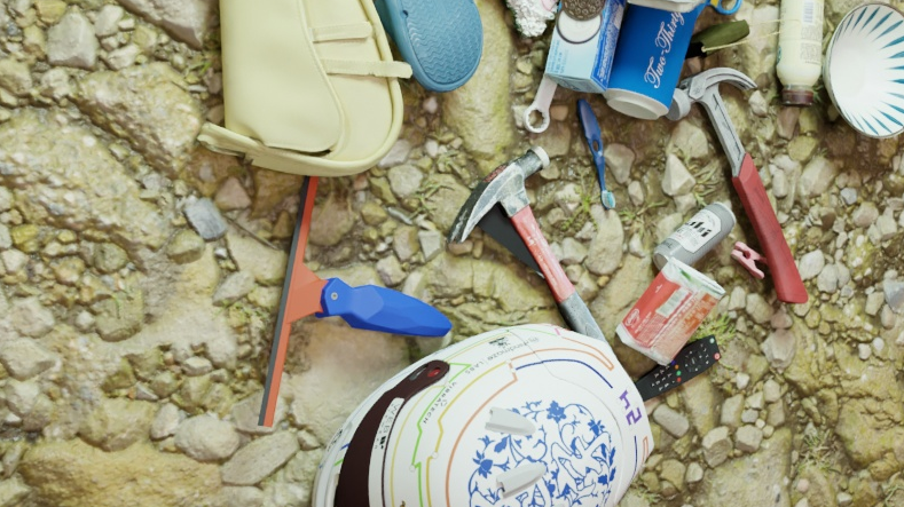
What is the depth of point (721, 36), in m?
1.196
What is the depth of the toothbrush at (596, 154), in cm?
119.9
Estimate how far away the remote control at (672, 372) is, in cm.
125.7
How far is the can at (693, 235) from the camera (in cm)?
125.2
